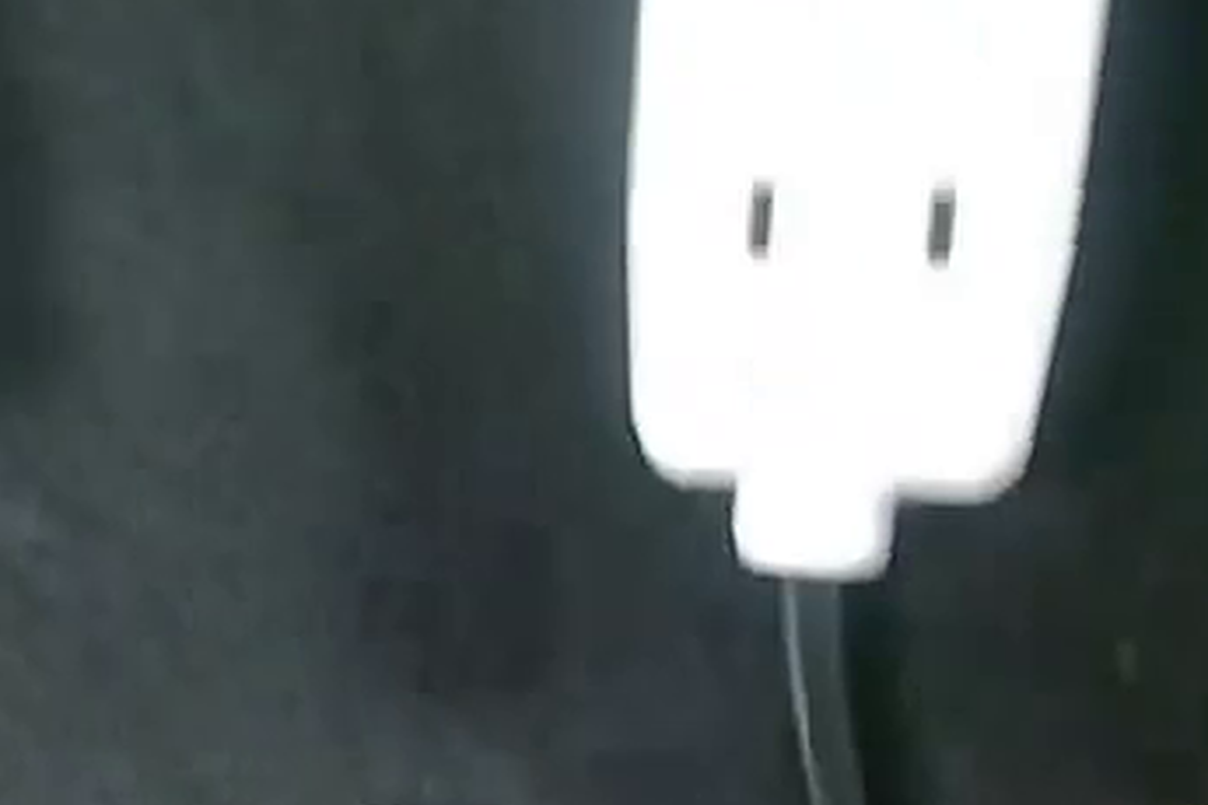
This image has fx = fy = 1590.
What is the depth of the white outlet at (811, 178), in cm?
10.9
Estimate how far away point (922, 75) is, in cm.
10.9
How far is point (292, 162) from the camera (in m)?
0.13
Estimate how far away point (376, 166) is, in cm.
13.2
